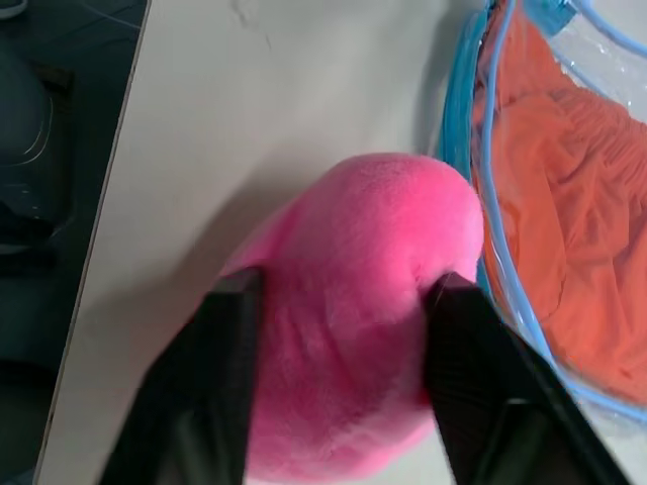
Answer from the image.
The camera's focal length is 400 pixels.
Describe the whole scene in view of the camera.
A soft, bright pink plush object sits between two dark gripper fingers over a pale tabletop. To the right is a clear bag with blue edging that holds orange fabric. The area past the table's left edge is dark.
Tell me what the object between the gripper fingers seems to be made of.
It seems to be made of soft, fuzzy plush fabric.
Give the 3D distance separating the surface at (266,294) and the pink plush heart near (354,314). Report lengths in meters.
0.020 m
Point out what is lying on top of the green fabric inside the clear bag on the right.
The fabric in the clear bag is orange, not green, and nothing can be seen lying on top of it.
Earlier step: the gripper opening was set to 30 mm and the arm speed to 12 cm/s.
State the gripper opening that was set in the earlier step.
The gripper opening was set to 30 mm.
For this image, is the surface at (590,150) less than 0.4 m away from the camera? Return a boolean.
true
